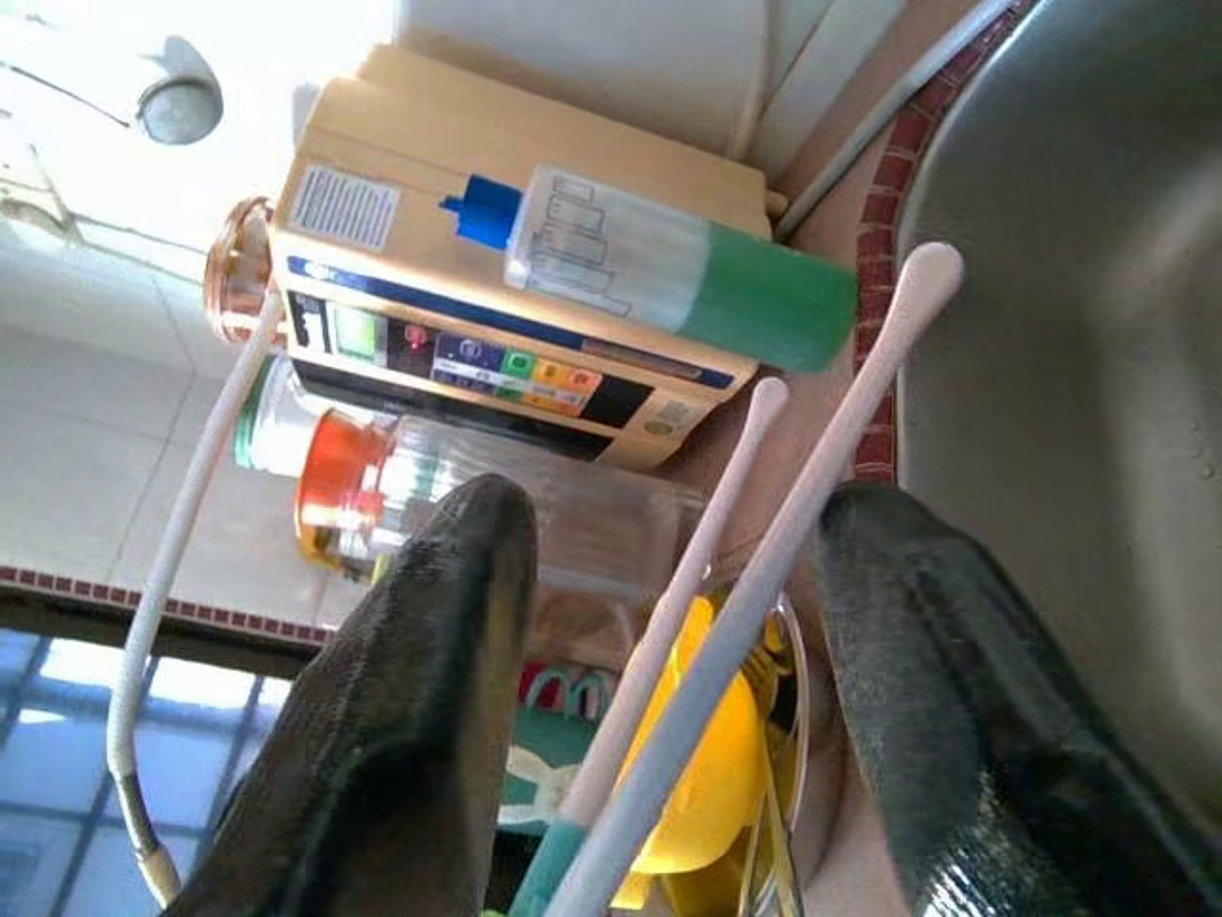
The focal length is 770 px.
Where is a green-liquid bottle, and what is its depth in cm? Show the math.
Location: (669, 256)
Edges: (466, 205), (849, 328)
Span in pixels = √((849 − 466)² + (328 − 205)²) = 402 px
Real span ≈ 19.3 cm
Distance from the camera = focal length × real span / span in pixels = 770 × 19.3 / 402 = 37.0 cm
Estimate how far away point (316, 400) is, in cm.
57.1
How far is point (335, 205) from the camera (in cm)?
38.3
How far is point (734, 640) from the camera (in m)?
0.10
